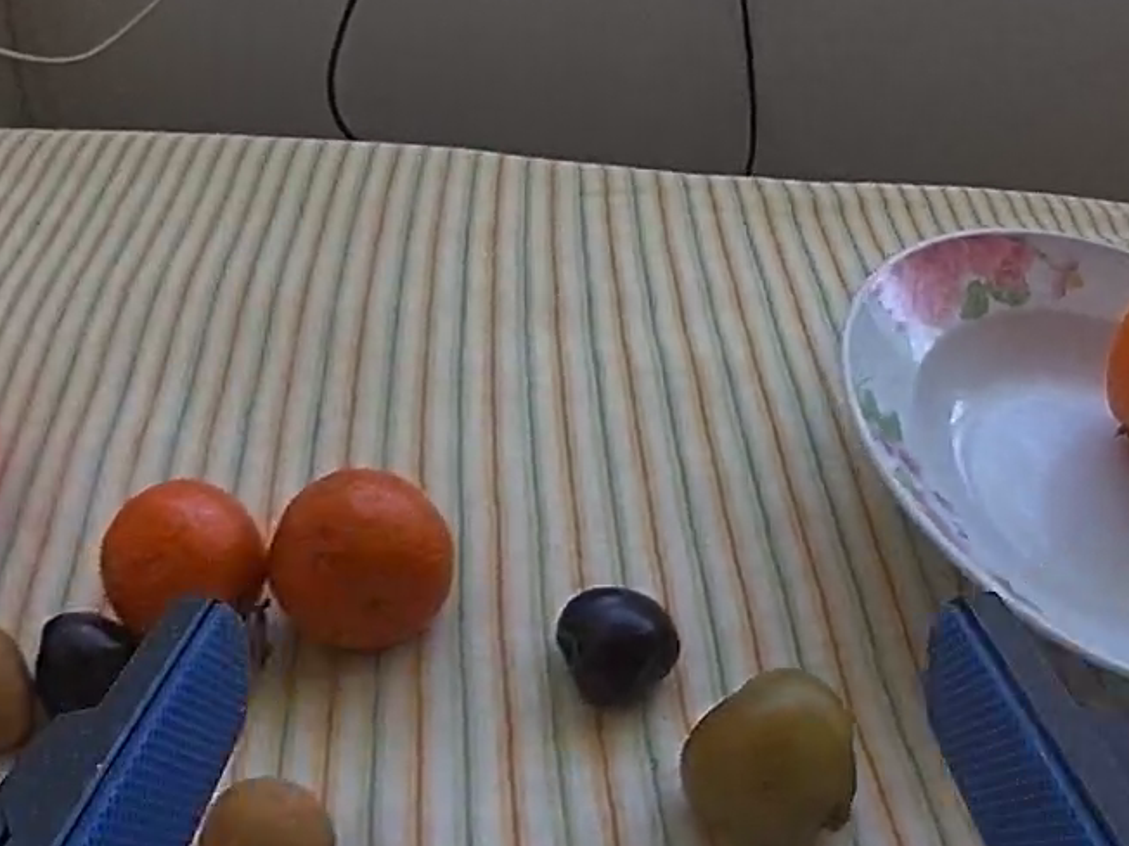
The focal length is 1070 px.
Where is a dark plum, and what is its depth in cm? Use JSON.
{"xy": [619, 642], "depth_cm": 20.4}
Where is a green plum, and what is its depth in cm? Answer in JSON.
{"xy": [769, 762], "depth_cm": 17.5}
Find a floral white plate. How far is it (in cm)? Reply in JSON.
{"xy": [972, 423], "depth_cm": 27.8}
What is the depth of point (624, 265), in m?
0.333
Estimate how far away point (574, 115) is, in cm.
56.8
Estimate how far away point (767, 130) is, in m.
0.582
